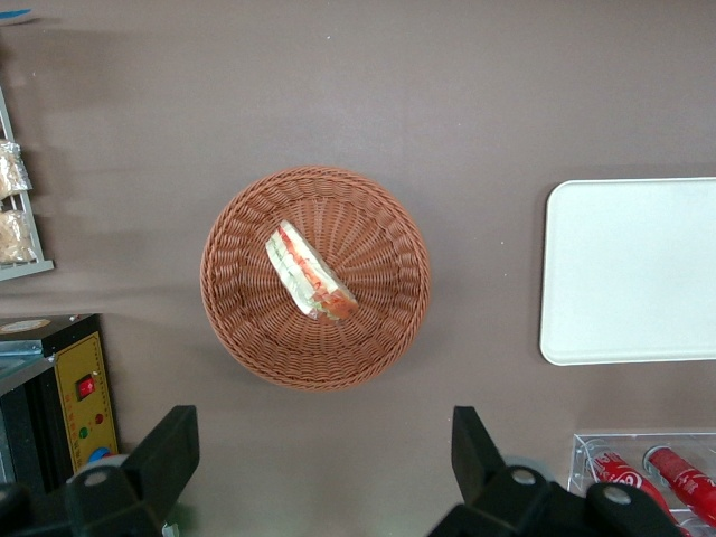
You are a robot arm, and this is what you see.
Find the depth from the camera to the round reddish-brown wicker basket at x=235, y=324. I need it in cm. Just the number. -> 57.9
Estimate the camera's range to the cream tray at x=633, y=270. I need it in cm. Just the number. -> 61.4
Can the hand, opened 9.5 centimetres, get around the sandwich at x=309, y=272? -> yep
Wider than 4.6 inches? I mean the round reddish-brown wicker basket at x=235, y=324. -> yep
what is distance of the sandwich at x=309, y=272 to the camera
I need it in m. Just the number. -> 0.502
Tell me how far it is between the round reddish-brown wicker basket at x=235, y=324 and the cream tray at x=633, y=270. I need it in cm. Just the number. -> 56.2
